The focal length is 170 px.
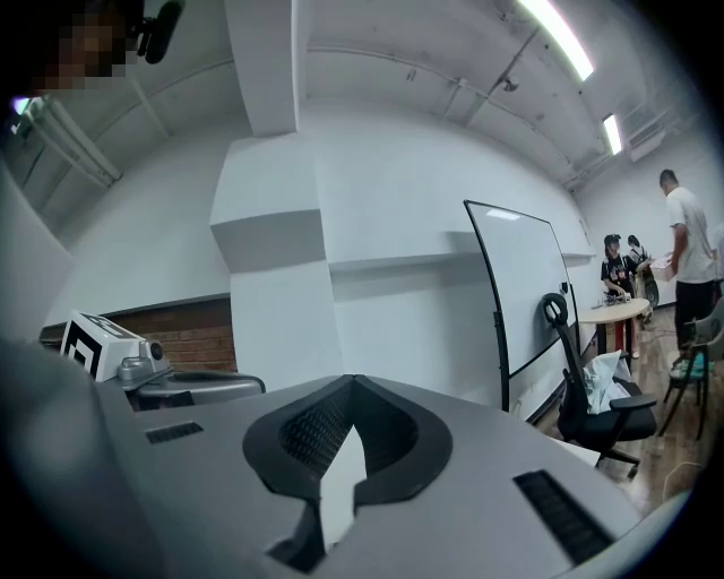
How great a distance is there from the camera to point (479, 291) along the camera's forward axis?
38.65 inches

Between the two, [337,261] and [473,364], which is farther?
[473,364]

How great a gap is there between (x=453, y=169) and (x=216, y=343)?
1.838 metres

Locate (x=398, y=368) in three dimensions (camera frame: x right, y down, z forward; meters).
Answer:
(0.189, 0.392, 0.810)

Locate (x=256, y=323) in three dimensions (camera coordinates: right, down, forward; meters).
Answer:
(-0.395, 0.126, 0.582)

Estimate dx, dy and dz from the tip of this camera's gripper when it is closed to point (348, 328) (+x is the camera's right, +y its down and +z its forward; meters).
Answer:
(-0.052, 0.131, 0.706)

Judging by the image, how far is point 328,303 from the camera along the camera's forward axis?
0.642m

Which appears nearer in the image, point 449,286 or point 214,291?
point 214,291

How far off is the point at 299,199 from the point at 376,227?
0.369 m

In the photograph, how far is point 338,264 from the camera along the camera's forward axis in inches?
28.64

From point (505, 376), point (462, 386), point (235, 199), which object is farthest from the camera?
point (462, 386)

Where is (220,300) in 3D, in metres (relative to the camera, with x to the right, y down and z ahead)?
(-0.720, 0.050, 0.731)

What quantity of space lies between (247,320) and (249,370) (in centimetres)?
19.0

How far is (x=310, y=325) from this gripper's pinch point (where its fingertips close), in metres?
0.545

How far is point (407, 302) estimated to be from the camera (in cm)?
88.6

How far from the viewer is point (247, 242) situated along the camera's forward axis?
548mm

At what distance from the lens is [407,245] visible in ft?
2.559

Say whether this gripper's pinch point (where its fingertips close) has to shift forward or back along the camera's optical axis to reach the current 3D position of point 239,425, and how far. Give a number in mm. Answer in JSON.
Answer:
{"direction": "back", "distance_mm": 60}

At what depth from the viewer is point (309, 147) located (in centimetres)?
61.0

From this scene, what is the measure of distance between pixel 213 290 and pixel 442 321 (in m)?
1.158

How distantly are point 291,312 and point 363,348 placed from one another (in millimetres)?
389

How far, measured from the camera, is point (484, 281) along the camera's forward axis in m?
1.006

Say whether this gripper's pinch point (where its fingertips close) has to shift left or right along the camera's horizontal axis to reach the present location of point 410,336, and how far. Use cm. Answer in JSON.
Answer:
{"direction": "right", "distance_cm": 26.0}

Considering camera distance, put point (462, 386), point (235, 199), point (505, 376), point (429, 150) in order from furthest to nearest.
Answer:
point (429, 150) → point (462, 386) → point (505, 376) → point (235, 199)

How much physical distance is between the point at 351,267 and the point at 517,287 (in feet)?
2.784

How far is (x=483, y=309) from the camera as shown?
0.962 meters
